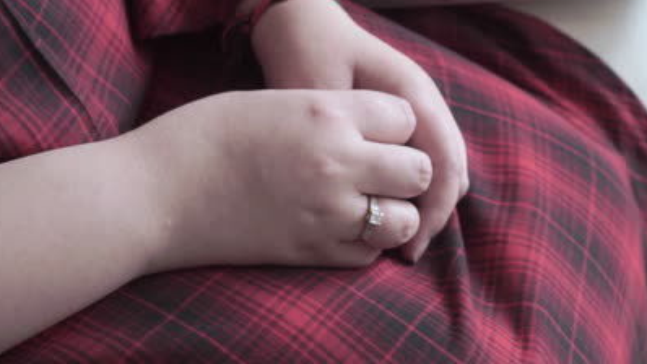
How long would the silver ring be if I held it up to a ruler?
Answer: 2.1 cm
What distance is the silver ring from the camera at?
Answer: 55.2 cm
